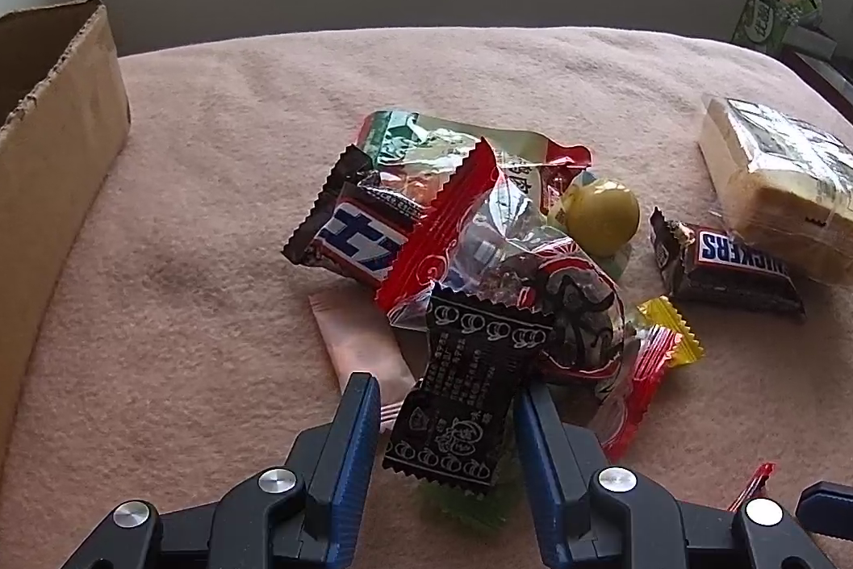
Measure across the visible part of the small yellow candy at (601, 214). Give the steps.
Real size ≈ 2.8 cm
Edge pixels: (573, 186), (628, 241)
Size in pixels = √((628 − 573)² + (241 − 186)²) = 78 px
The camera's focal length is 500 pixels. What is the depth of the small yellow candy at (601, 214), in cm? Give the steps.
Depth = focal length × real size / size in pixels = 500 × 2.8 / 78 = 17.9 cm
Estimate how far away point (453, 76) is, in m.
0.249
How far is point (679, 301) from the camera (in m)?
0.172
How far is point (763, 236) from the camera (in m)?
0.165
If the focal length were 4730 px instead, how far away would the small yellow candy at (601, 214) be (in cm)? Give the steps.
Depth = focal length × real size / size in pixels = 4730 × 2.8 / 78 = 169.8 cm
